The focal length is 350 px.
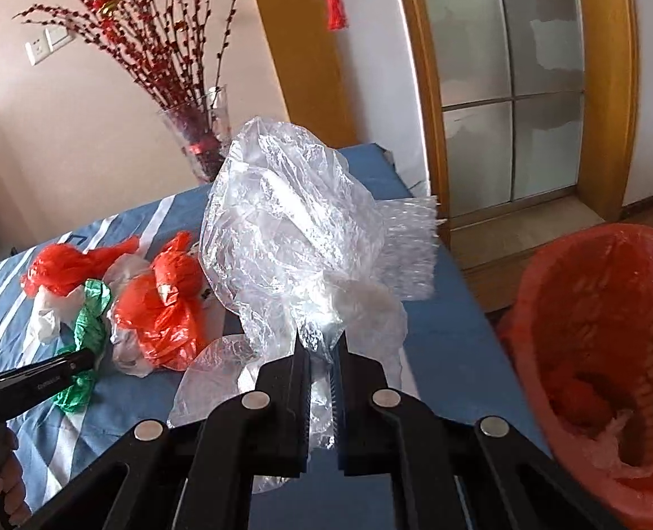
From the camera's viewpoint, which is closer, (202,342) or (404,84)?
(202,342)

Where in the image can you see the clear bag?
(288, 239)

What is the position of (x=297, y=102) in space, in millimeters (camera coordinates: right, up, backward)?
(-73, 410, -811)

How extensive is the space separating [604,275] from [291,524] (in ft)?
1.170

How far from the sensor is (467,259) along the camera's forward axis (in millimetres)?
1337

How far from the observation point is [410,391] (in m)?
0.200

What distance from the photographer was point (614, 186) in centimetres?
113.0

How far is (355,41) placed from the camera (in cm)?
74.5

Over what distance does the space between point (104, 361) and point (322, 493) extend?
23.3 centimetres

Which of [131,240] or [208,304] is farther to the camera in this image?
[131,240]

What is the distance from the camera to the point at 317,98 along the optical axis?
80.9 cm

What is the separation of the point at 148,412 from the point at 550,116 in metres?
1.663

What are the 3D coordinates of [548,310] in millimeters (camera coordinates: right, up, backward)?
(200, -43, -266)

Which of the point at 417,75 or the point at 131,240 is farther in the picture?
the point at 417,75

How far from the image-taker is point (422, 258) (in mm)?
247

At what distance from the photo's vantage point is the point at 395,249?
0.859 ft

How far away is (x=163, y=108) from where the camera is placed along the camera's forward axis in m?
0.502

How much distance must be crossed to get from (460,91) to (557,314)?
3.665ft

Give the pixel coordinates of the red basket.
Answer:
(643, 374)
